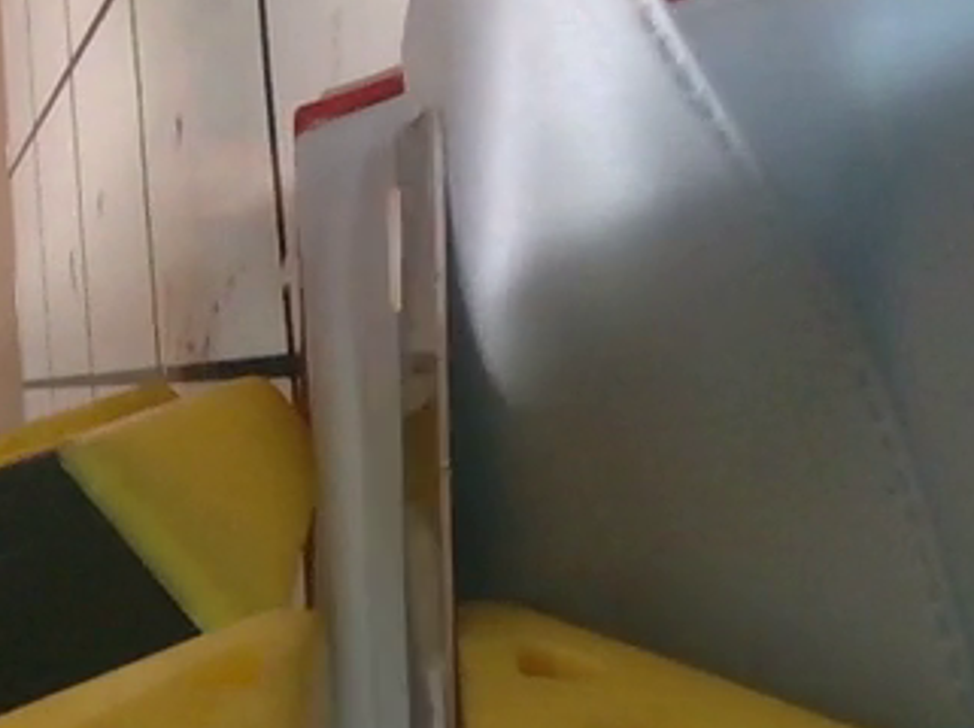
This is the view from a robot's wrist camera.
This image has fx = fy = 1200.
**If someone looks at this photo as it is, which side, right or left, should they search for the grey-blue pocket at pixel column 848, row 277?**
right

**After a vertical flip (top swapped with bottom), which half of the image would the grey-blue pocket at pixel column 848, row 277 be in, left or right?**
right

